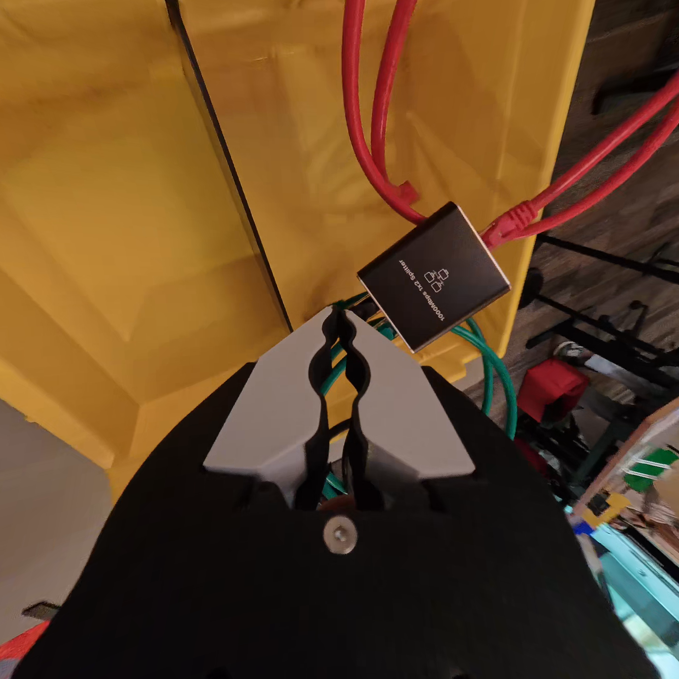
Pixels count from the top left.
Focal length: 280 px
Which is farther from the spot the photo was taken from, the spot at [470, 62] or the spot at [345, 317]? spot at [470, 62]
Work out how far the spot at [86, 338] is from the spot at [604, 399]. I need it in inches. Number only. 114.5
Calculate the distance from the spot at [470, 62] to the spot at [618, 47]. I need it in inches. Number only. 61.6
